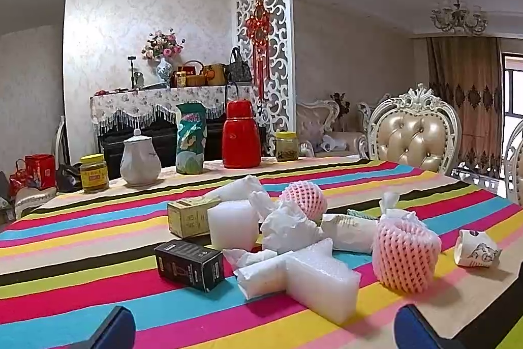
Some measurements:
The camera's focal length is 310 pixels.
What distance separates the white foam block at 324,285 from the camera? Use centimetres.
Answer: 29.7
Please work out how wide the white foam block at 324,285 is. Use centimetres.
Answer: 5.8
